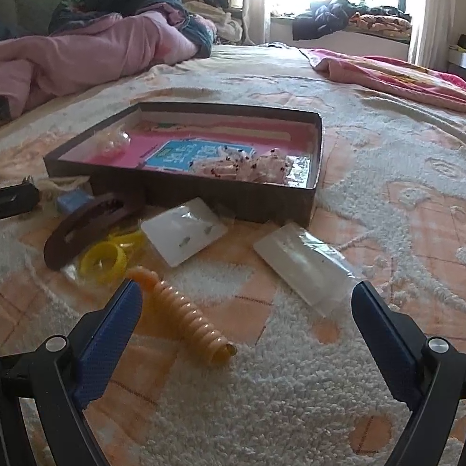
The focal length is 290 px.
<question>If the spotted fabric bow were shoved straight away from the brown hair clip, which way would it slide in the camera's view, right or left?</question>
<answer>Right</answer>
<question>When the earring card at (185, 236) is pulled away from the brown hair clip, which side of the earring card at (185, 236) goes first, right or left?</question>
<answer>Right</answer>
